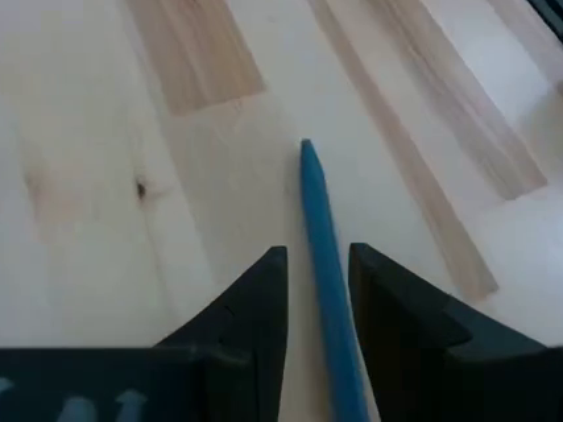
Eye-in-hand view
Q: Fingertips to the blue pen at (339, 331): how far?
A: That's about 3.1 centimetres.
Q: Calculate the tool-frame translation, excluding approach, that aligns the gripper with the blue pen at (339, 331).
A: You'd move 0.9 centimetres to the right and 2.9 centimetres down.
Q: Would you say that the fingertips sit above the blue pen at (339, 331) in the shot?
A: Yes.
